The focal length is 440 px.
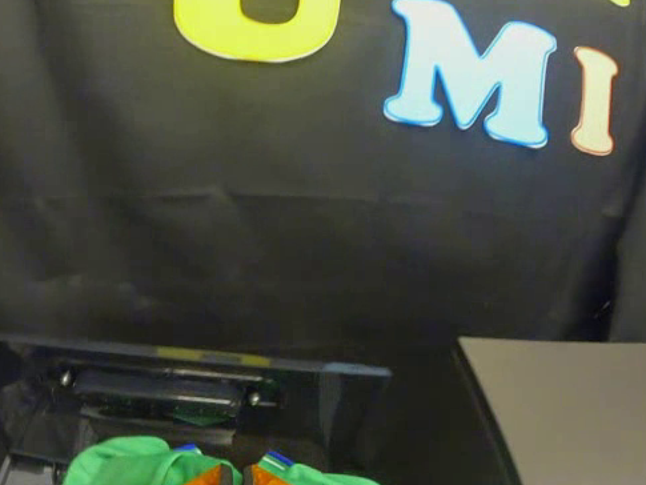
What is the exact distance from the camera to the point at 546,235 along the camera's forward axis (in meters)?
0.99

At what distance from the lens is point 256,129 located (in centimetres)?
75.6

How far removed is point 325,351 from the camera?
975mm

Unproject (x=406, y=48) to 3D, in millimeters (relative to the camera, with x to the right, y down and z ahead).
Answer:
(175, -427, 753)

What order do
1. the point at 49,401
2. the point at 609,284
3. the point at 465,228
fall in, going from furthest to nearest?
the point at 609,284 → the point at 465,228 → the point at 49,401

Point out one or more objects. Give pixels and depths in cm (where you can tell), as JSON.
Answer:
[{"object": "raised dark lid", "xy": [171, 391], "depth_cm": 30.2}, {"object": "bunched green cloth garment", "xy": [131, 477]}]

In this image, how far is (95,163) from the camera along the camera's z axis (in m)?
0.67

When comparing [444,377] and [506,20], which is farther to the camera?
[506,20]

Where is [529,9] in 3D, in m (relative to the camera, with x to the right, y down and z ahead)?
(0.473, -0.586, 0.736)

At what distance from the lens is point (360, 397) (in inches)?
13.64

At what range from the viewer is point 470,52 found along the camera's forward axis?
0.77 metres

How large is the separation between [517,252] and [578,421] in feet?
2.51

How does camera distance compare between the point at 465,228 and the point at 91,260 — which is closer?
the point at 91,260

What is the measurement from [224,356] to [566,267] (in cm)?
105.3

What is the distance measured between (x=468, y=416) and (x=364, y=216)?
59.1 centimetres

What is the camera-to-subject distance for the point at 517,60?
78.1cm

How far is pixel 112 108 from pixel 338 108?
40.2 centimetres

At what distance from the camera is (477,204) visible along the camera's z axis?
917mm
